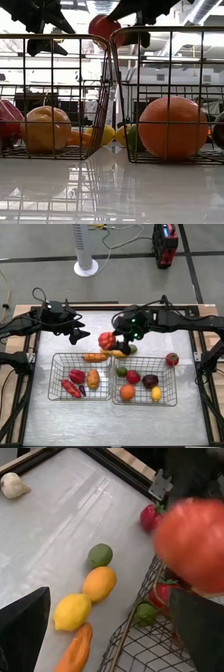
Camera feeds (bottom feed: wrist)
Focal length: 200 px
Tell me the sideways offset of the lemon at <72, 611> relative to the end effector. (Unit: centimeters) A rough figure will do.
Answer: left by 4 cm
In the left-right direction, how far is the whitish garlic bulb at <14, 485> from the fingers, in centimeters? A rough figure will do.
Answer: left by 17 cm
you're the gripper. is the orange fruit at <99, 583> less than 43 cm from your fingertips? (Y/N)
Answer: Y
What advance is still needed to bring the fingertips level with the lemon at <72, 611>, in centimeters? A rough figure will do.
Answer: around 17 cm
Report the depth value at the whitish garlic bulb at <14, 485>. (Unit: centimeters) A rough figure will do.
Answer: around 41 cm
Where is the lemon at <72, 611> vertically relative to where my hand is pointing, in the wrist camera image, in centimeters? A rough figure will do.
Answer: down by 12 cm
